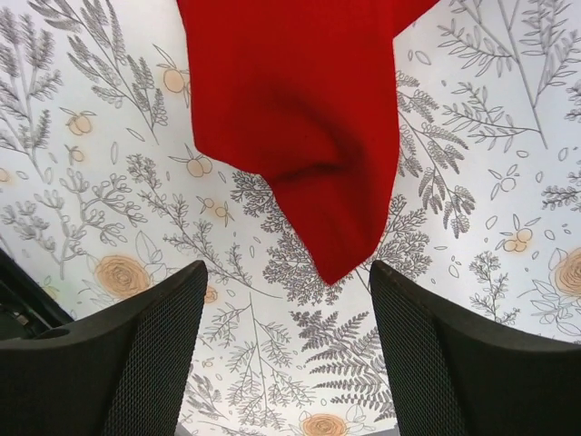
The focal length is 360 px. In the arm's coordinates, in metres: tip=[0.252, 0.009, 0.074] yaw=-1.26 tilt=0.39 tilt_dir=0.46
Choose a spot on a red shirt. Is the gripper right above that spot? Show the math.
Red shirt: at (295, 104)
Where the gripper would land: (295, 202)
Error right in the image ≈ -0.001 m
Error up in the image ≈ 0.057 m
Image right, in the arm's axes = (cos(yaw), sin(yaw)) = (cos(-1.26), sin(-1.26)) = (0.306, -0.952)
Image up, in the arm's axes = (-sin(yaw), cos(yaw)) = (0.952, 0.306)
Move = error right * image right + error up * image up = -0.001 * (0.306, -0.952) + 0.057 * (0.952, 0.306) = (0.054, 0.018) m
Goal = tip + move = (0.252, 0.009) + (0.054, 0.018) = (0.306, 0.027) m
Length of the move = sqrt(0.054^2 + 0.018^2) = 0.057 m
Lined up (within 0.02 m)? 0.057 >= 0.02, so no
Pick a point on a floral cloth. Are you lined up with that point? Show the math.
Floral cloth: at (112, 199)
Where the gripper would land: (295, 202)
Error right in the image ≈ -0.114 m
Error up in the image ≈ -0.003 m
Image right, in the arm's axes = (cos(yaw), sin(yaw)) = (cos(-1.26), sin(-1.26)) = (0.306, -0.952)
Image up, in the arm's axes = (-sin(yaw), cos(yaw)) = (0.952, 0.306)
Move = error right * image right + error up * image up = -0.114 * (0.306, -0.952) + (-0.003) * (0.952, 0.306) = (-0.038, 0.108) m
Goal = tip + move = (0.252, 0.009) + (-0.038, 0.108) = (0.214, 0.117) m
Length of the move = sqrt((-0.038)^2 + 0.108^2) = 0.114 m
Lined up (within 0.02 m)? 0.114 >= 0.02, so no
